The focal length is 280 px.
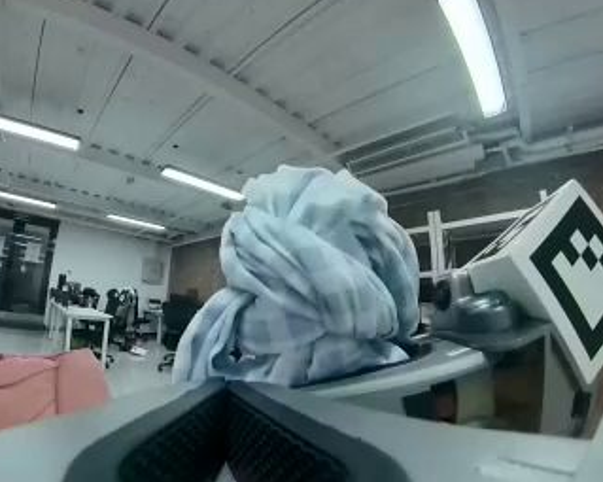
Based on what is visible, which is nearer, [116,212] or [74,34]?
[74,34]

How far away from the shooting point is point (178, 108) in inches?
99.50

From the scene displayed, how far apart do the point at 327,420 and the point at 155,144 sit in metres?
3.693

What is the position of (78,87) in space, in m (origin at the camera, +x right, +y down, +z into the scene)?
(-2.013, -1.504, 1.967)

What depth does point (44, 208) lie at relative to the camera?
3.691 metres

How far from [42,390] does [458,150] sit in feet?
12.237

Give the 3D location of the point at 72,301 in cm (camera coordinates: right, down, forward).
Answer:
(-356.1, 99.2, 352.7)

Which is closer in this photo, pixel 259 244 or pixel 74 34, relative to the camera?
pixel 259 244

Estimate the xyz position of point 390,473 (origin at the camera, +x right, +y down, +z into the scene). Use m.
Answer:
(0.023, 0.052, 0.056)

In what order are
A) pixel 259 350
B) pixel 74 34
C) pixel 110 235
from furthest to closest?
pixel 110 235, pixel 74 34, pixel 259 350

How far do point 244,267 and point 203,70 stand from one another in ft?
7.736

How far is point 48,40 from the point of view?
4.583 feet

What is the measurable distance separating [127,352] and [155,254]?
177.2 cm

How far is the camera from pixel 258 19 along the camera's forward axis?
170.1 centimetres

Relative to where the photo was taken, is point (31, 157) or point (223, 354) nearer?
point (223, 354)

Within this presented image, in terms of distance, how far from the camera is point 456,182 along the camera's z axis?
3.523m

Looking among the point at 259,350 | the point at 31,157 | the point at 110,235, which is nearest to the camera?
the point at 259,350

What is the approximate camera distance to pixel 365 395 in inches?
4.42

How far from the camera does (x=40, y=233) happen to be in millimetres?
3593

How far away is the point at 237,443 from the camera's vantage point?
0.093m

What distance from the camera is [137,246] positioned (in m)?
4.448

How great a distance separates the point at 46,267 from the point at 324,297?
5507 mm

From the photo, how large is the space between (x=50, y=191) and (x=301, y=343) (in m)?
5.626
